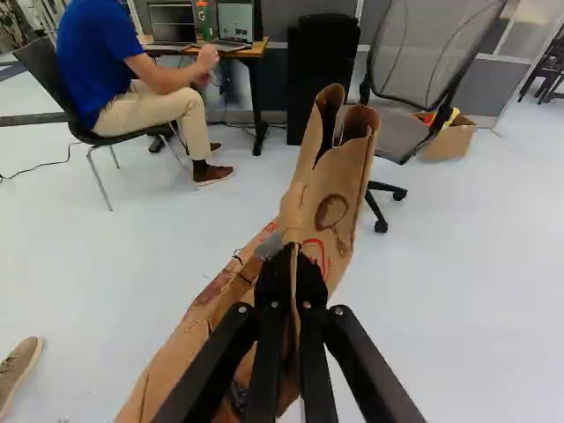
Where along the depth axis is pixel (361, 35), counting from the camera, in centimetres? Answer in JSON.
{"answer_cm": 150.3}
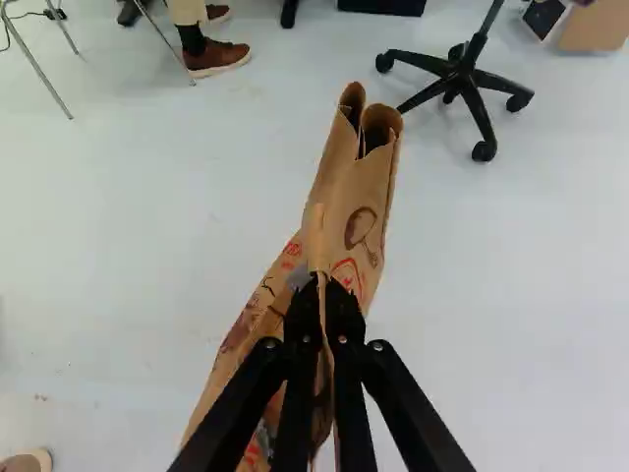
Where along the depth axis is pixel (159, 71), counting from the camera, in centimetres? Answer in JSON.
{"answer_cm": 108.4}
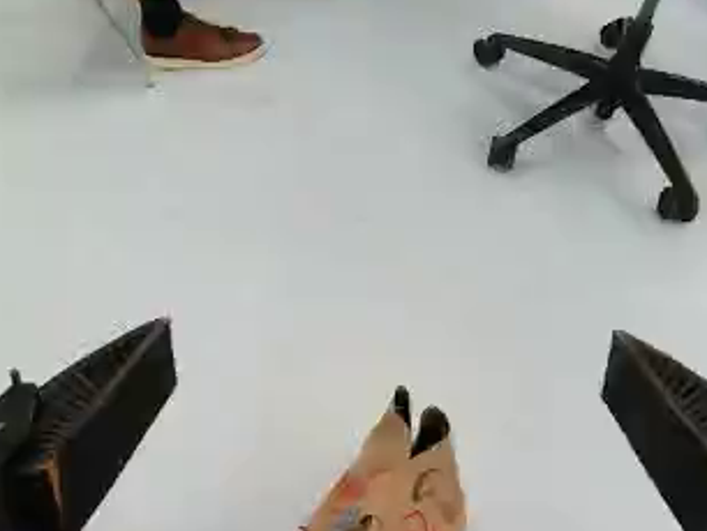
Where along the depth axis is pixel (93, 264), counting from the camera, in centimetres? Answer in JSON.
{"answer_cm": 109.4}
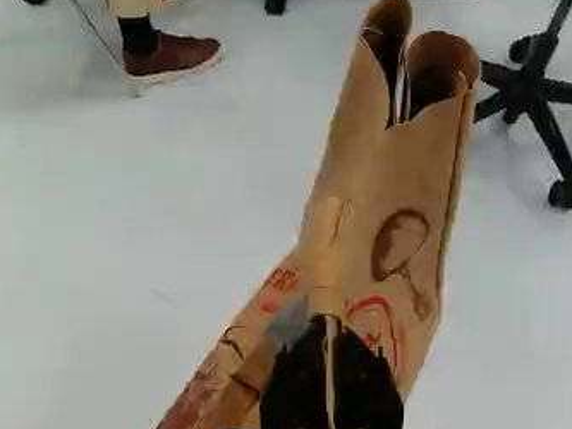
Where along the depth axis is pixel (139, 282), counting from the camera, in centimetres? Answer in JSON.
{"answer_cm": 97.1}
